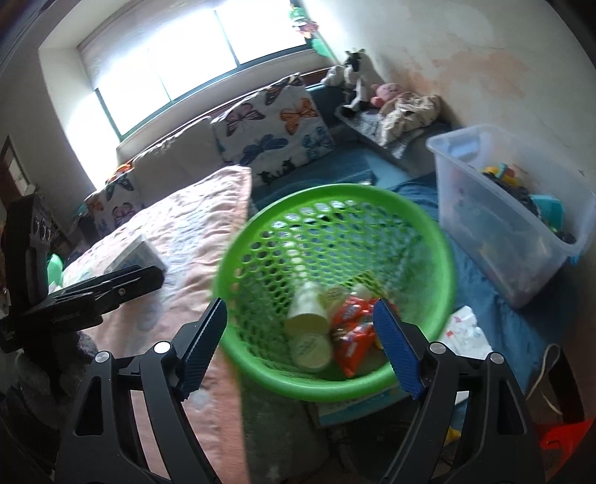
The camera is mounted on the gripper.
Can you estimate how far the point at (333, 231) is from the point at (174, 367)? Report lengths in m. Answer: 0.325 meters
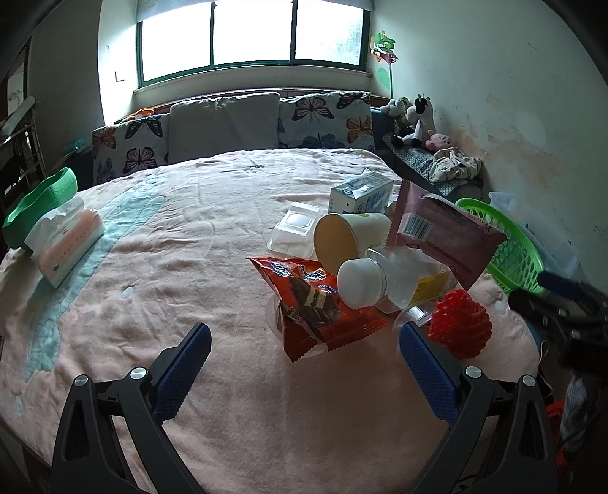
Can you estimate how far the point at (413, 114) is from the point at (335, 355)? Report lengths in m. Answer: 1.442 meters
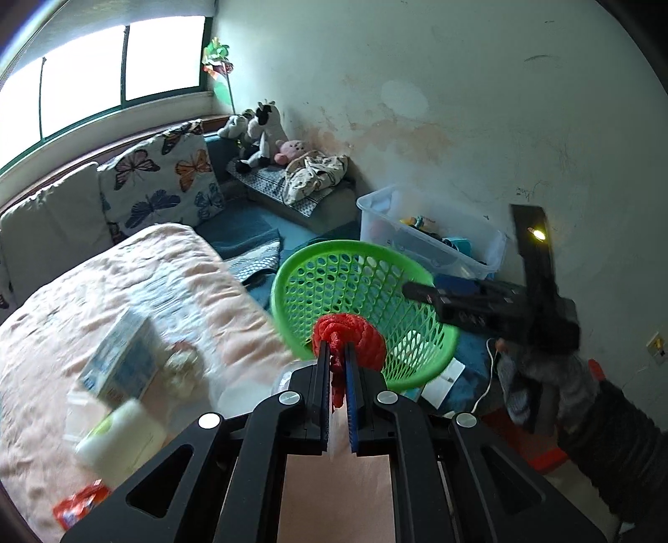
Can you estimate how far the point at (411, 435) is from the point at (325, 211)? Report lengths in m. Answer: 0.988 meters
